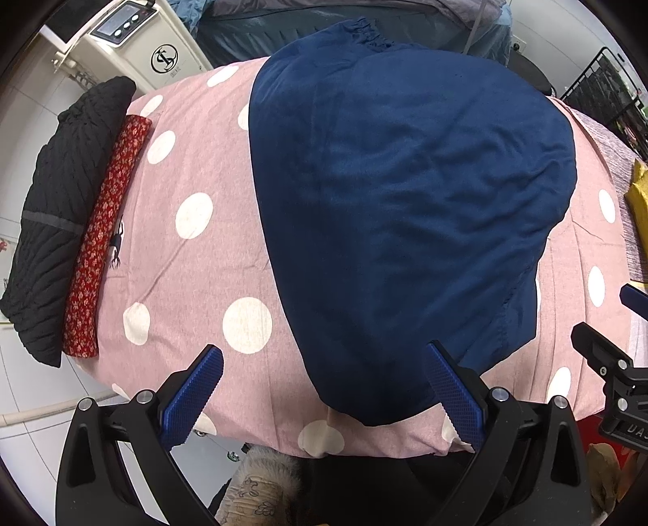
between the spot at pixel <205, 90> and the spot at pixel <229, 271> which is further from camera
the spot at pixel <205, 90>

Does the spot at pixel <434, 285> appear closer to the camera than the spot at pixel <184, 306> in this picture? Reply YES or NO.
YES

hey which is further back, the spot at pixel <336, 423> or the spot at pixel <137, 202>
the spot at pixel <137, 202>

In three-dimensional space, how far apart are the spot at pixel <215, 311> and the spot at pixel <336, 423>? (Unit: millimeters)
225mm

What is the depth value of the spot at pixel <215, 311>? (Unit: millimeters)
323mm

